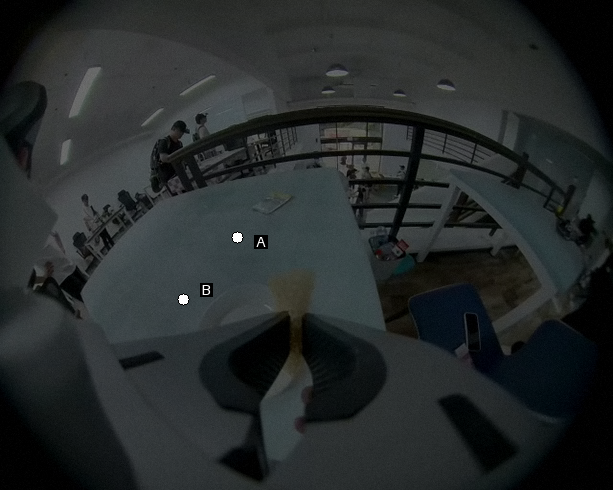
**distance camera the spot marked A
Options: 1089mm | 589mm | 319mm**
319mm

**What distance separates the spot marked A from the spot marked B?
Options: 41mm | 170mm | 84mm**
170mm

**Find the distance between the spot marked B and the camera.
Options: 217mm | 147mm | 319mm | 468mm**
217mm

